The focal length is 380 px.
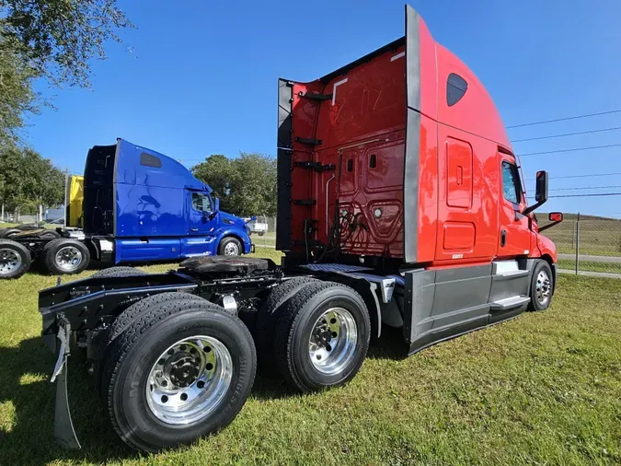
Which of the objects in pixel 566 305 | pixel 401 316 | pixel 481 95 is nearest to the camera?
pixel 401 316

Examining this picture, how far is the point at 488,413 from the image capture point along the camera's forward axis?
3006 mm

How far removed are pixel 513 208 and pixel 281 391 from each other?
14.5 feet

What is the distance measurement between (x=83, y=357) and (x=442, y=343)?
4.07 meters

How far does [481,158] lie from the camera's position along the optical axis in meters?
4.95

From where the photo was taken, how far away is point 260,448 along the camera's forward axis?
8.27ft

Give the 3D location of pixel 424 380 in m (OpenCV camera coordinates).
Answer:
(1.09, 1.41, 3.60)

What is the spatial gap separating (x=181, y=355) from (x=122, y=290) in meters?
0.84

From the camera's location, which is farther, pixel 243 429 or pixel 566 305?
pixel 566 305

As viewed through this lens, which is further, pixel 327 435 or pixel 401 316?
pixel 401 316

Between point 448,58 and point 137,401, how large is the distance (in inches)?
183

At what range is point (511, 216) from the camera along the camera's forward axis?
5570 mm

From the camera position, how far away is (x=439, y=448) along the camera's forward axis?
253 centimetres

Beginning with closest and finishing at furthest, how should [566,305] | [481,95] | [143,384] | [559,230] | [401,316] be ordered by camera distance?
[143,384], [401,316], [481,95], [566,305], [559,230]

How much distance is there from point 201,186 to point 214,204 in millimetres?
890

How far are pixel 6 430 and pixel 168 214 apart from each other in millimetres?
8676

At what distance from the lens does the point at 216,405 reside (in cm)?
269

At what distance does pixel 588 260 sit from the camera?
12.5 meters

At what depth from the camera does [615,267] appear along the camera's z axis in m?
11.3

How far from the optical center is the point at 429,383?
11.6 ft

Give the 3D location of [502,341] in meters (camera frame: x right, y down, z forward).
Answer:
(2.42, 1.36, 4.74)

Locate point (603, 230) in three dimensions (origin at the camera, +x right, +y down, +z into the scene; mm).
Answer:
(12617, -99, 16250)

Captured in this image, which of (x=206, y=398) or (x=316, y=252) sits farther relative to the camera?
(x=316, y=252)
